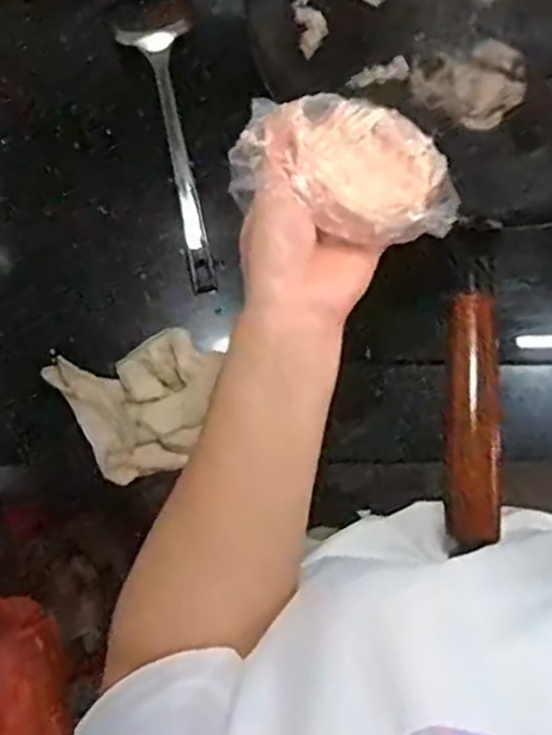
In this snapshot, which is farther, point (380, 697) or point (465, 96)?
point (465, 96)

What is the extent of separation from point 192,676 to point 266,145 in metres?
0.262

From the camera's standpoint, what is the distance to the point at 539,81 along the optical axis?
1.956 feet

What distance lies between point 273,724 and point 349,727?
0.027m

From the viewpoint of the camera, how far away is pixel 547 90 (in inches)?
23.46

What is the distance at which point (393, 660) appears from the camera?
0.975ft

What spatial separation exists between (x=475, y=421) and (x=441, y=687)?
0.221 metres

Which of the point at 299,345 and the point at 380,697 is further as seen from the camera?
the point at 299,345

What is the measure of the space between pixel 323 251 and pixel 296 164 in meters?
0.050

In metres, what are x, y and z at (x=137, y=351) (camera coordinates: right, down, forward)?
(-0.121, -0.016, 0.642)

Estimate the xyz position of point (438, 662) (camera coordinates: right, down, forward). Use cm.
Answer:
(5.7, 10.4, 29.6)

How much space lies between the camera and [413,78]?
588 mm

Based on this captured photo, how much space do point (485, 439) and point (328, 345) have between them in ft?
0.478

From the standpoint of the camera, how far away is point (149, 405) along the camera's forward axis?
62.7 cm

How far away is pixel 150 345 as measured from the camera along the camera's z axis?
2.114ft

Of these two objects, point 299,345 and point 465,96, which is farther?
point 465,96

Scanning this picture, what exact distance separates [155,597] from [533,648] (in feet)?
0.584

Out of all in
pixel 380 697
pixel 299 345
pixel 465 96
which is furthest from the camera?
pixel 465 96

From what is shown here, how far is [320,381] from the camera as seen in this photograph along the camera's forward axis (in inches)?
15.28

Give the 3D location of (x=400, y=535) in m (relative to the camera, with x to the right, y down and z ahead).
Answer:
(0.077, 0.102, 0.502)

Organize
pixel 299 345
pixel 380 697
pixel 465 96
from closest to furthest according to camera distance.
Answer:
pixel 380 697 < pixel 299 345 < pixel 465 96

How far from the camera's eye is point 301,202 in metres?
0.385

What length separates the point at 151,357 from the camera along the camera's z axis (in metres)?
0.642
